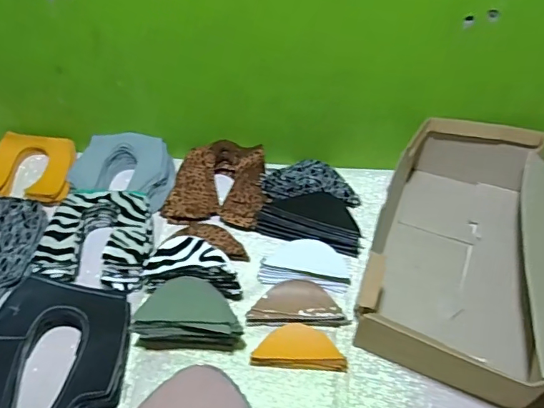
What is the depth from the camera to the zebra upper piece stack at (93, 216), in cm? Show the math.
Edges: (36, 247), (153, 247)
Actual span across the view ≈ 16.8 cm
Span in the image = 153 − 36 = 117 px
Focal length ≈ 490 px
Depth = focal length × actual span ÷ span in the image = 490 × 16.8 ÷ 117 = 70.4 cm
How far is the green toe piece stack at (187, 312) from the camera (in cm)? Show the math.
Edges: (131, 324), (242, 327)
Actual span across the view ≈ 13.7 cm
Span in the image = √((242 − 131)² + (327 − 324)²) = 111 px
Depth = focal length × actual span ÷ span in the image = 490 × 13.7 ÷ 111 = 60.5 cm
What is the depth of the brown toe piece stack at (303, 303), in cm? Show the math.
Edges: (245, 316), (347, 318)
Actual span across the view ≈ 13.4 cm
Span in the image = √((347 − 245)² + (318 − 316)²) = 102 px
Depth = focal length × actual span ÷ span in the image = 490 × 13.4 ÷ 102 = 64.4 cm
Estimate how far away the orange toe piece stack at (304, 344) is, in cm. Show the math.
Edges: (250, 356), (347, 362)
Actual span across the view ≈ 12.0 cm
Span in the image = √((347 − 250)² + (362 − 356)²) = 97 px
Depth = focal length × actual span ÷ span in the image = 490 × 12.0 ÷ 97 = 60.6 cm
